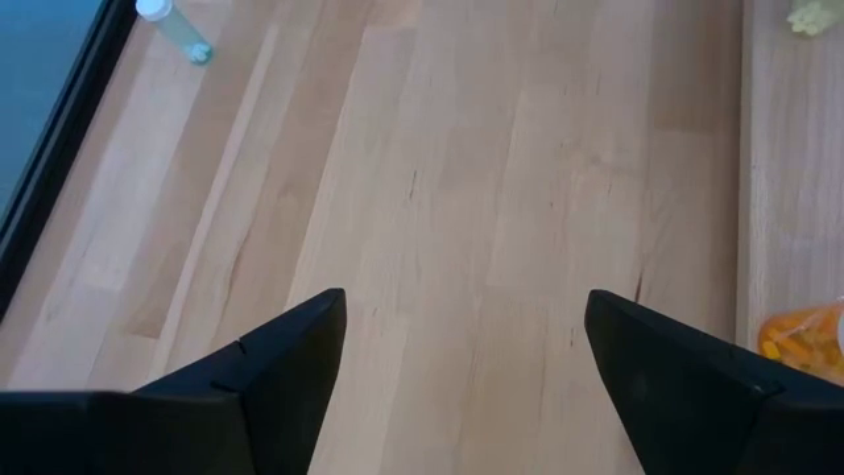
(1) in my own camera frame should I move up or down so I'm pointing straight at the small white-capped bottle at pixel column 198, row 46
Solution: The answer is up.
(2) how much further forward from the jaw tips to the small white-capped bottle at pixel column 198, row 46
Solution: Roughly 0.320m ahead of the tips.
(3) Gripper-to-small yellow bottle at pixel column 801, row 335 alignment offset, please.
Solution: Move 0.178m to the right and 0.061m down to align with the small yellow bottle at pixel column 801, row 335.
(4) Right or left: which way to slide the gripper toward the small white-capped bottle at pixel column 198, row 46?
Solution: Left, that's it.
